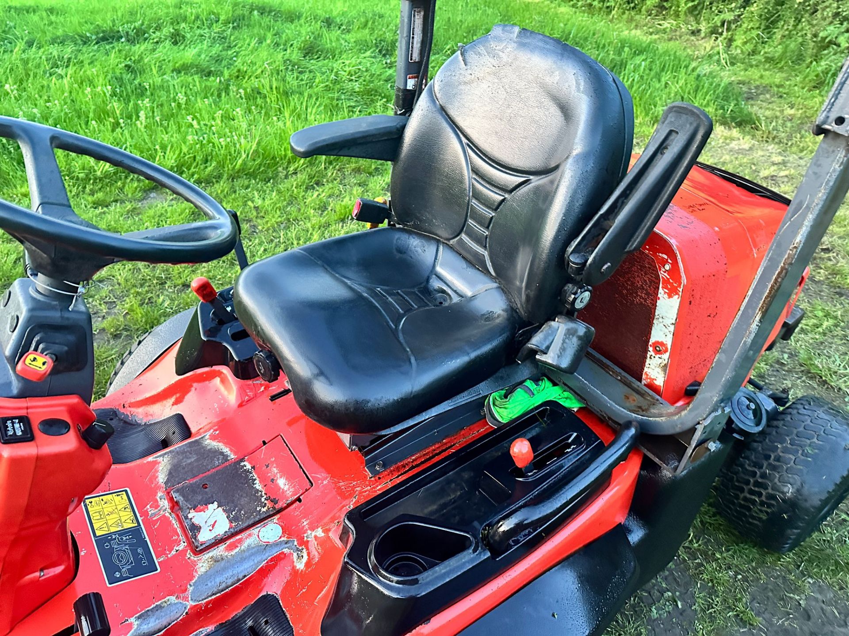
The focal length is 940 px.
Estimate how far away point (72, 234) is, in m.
1.28
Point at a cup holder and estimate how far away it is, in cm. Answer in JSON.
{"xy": [414, 550], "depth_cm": 154.4}
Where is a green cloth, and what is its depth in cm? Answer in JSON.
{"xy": [529, 399], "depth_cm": 173.9}
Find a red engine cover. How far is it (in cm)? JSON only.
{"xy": [684, 284], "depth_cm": 156.9}
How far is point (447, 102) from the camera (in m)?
1.83
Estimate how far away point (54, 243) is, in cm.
127.7
